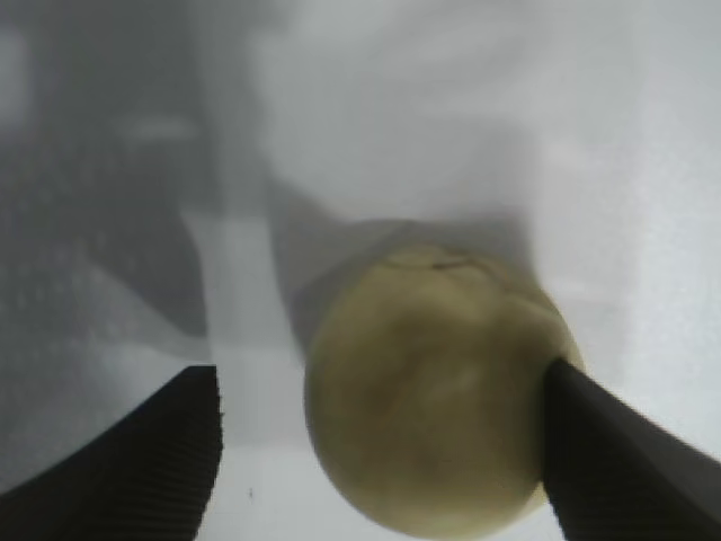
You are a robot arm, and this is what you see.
For this image, is the camera closer to the spot at (553, 392) or not, when compared with the spot at (196, 212)? Yes or no? -> yes
For this image, is the camera closer to the spot at (589, 405) or not, when compared with the spot at (536, 188)? Yes or no? -> yes
For this image, is the camera closer to the spot at (231, 516) or not, when compared with the spot at (435, 204)? Yes or no? -> no
What depth does the camera see the spot at (160, 179) at? Give it in millimetres. A rough figure will do. Number only. -> 132
Judging from the image, how far is the spot at (536, 188) from the spot at (196, 212)? Give it in millimetres. A rough figure will do. Number only. -> 78
Roughly how far is the spot at (160, 179) from the spot at (589, 405) in the actual scene? Give it in millimetres. A rough figure will do. Number only. -> 101
